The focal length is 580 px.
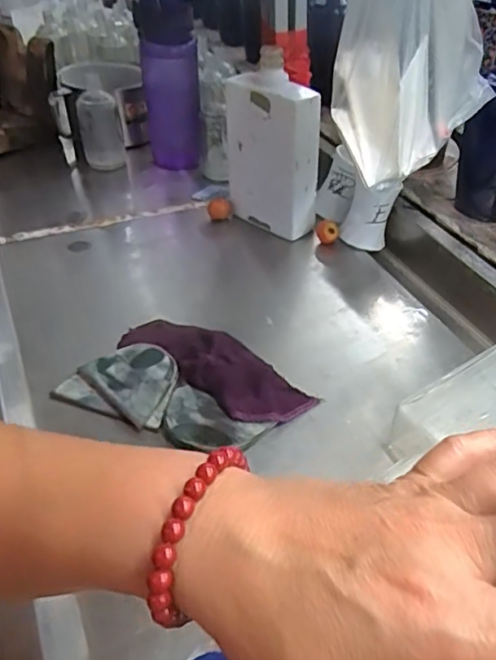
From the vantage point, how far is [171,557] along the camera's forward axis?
0.662 ft

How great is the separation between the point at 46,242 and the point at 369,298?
37.6 cm

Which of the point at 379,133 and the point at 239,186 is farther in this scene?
the point at 239,186

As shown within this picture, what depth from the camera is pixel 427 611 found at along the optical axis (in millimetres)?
167

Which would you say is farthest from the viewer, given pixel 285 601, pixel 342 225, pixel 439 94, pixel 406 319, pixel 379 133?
pixel 342 225

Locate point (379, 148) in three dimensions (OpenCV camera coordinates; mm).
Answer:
(113, -156, 470)

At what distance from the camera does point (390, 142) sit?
46.5cm

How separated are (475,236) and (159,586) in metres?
0.56

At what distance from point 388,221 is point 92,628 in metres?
0.51

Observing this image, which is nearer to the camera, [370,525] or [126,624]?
[370,525]

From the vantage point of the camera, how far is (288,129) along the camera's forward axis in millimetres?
613

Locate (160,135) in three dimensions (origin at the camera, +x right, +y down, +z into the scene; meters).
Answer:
(-0.125, -0.300, 0.898)

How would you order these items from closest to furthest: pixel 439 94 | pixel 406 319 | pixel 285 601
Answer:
1. pixel 285 601
2. pixel 439 94
3. pixel 406 319

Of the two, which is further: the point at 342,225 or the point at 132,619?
the point at 342,225

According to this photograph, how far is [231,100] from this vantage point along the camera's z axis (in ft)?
2.13

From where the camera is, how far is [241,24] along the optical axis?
1297 mm

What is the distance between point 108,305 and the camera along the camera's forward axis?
2.127ft

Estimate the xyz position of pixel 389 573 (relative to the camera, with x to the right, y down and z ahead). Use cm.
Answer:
(4.5, 7.4, 17.7)

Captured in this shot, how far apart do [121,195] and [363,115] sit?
435mm

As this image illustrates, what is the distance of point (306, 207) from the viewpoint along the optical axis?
69.0 cm

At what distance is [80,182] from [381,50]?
1.619 feet

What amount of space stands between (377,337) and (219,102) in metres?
0.40

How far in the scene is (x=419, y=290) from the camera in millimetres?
665
